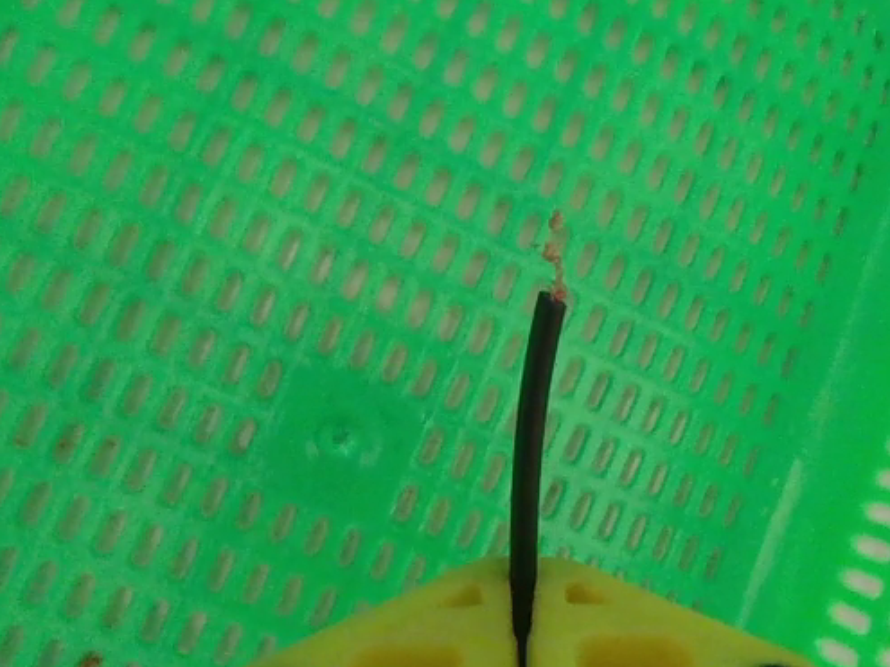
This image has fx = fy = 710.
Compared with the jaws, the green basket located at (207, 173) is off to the left.
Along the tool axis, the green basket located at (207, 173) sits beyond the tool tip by 6 centimeters.
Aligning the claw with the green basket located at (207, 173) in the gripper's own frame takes 6 centimeters left and 4 centimeters up.
